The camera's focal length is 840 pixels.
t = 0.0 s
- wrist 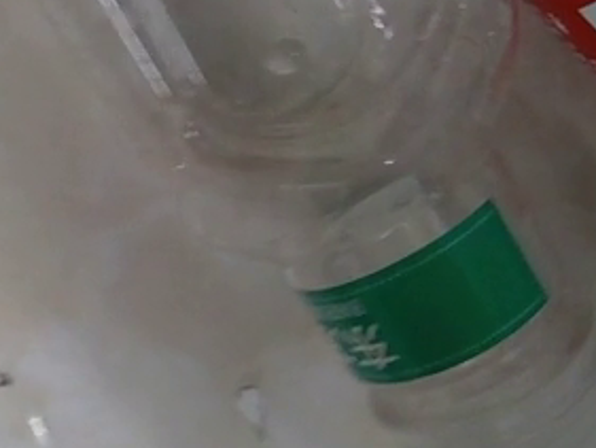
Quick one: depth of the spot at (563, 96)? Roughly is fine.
0.18 metres
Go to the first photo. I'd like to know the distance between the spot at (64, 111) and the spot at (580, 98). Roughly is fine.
0.10 metres
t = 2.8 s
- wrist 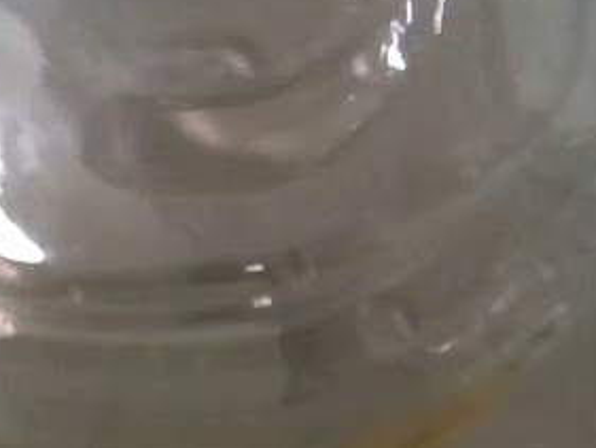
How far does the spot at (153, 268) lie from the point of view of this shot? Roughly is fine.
0.10 metres
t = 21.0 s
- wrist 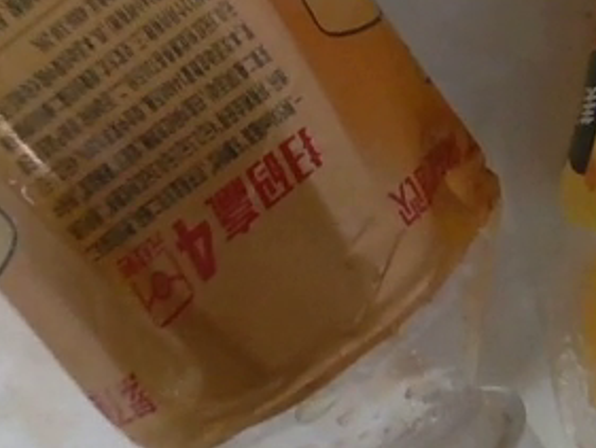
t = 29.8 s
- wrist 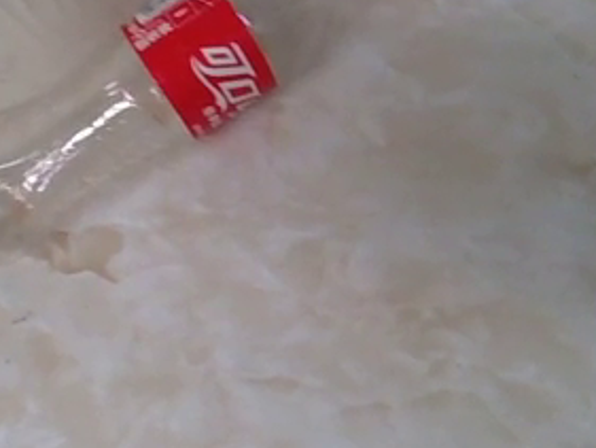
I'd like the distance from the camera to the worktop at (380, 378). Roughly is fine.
0.34 metres
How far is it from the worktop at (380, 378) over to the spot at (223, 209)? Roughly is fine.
0.10 metres
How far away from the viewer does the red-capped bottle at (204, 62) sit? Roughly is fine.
0.35 metres
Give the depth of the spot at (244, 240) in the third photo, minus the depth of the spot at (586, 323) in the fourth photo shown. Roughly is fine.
-0.24 metres
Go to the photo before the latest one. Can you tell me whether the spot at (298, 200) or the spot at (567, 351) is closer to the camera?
The spot at (298, 200)
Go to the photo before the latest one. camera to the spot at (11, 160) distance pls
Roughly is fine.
0.09 metres
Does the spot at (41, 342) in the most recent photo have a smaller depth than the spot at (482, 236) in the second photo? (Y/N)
N
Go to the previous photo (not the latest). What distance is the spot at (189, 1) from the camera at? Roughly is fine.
0.09 metres
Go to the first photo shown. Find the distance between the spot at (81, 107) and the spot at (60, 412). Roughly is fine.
0.06 metres
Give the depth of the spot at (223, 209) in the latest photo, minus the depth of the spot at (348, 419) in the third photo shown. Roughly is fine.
0.28 metres
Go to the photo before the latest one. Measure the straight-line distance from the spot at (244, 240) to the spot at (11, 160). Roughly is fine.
0.03 metres
